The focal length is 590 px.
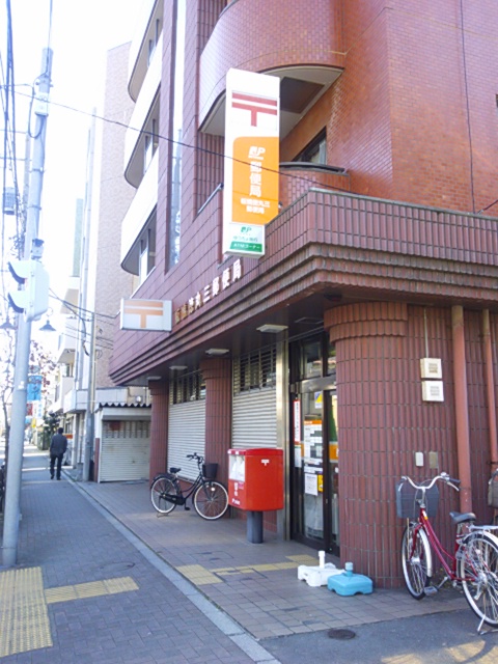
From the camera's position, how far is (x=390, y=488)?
6.75m

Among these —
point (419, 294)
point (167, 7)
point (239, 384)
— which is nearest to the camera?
point (419, 294)

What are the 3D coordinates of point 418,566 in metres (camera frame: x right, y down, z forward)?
(1.77, 2.45, 6.16)

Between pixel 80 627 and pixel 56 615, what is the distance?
0.49m

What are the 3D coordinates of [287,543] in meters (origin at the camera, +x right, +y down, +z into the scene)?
(0.62, 3.35, 9.34)

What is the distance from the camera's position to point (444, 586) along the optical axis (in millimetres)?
6684

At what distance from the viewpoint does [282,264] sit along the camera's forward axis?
6.85 meters

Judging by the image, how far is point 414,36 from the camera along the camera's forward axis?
7.77 meters

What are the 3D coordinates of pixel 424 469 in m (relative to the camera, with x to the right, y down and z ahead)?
(2.06, 1.61, 6.90)

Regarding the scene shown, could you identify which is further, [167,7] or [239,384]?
[167,7]

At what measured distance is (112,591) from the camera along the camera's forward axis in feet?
21.9

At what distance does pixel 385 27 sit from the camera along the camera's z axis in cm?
768

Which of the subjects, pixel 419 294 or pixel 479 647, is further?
pixel 419 294

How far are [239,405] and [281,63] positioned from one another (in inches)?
255

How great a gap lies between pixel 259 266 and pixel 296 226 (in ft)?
3.57

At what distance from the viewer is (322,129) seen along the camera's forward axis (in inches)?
366

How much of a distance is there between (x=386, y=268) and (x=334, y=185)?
2.22 metres

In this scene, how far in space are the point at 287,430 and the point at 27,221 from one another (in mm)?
5280

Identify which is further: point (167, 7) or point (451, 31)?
point (167, 7)

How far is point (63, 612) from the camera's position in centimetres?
598

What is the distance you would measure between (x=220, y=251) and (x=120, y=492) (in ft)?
33.4

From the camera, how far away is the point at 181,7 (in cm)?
1402

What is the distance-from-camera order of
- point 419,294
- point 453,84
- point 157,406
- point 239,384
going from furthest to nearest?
1. point 157,406
2. point 239,384
3. point 453,84
4. point 419,294
